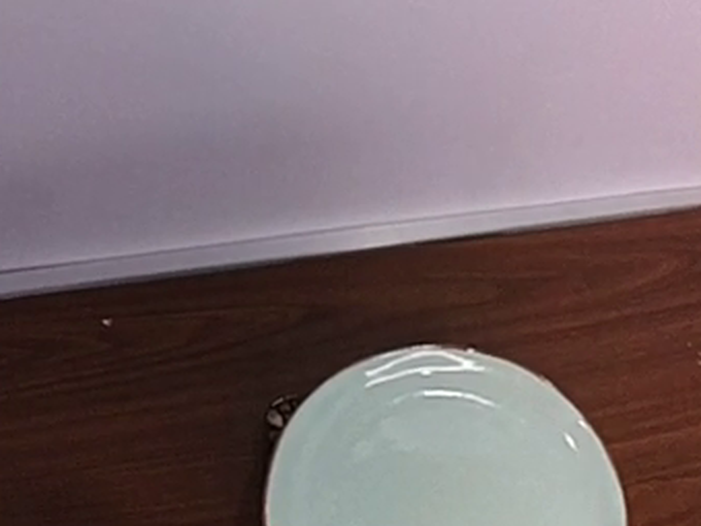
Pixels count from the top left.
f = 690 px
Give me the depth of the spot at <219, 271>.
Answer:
~51.3 cm
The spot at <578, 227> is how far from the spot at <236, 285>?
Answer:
~28.6 cm
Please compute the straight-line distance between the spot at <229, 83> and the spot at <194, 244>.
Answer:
~15.1 cm
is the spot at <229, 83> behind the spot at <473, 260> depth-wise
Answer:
no
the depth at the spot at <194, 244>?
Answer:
~53.0 cm
